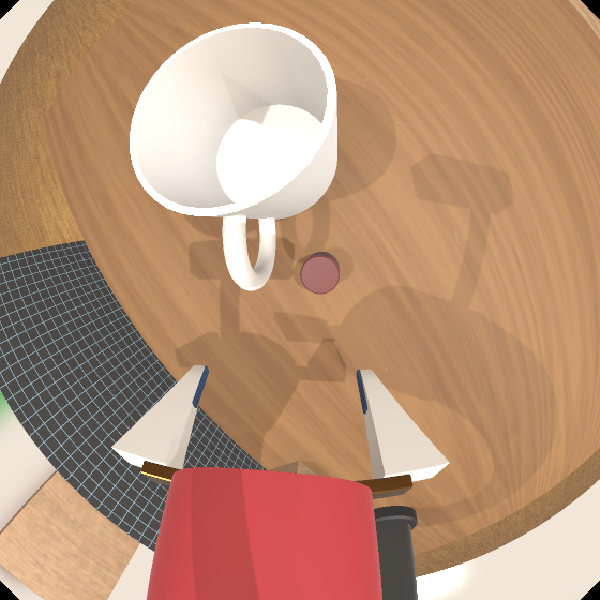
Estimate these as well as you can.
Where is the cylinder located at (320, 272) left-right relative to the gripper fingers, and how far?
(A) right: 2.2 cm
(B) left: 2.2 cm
A

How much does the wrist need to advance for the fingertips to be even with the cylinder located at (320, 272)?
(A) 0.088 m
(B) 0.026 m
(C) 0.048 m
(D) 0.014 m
C

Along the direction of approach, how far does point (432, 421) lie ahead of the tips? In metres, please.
0.019 m

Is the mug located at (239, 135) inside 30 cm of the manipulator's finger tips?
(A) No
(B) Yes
B

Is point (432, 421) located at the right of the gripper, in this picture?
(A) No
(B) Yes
B

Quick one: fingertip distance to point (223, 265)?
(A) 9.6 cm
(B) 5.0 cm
A

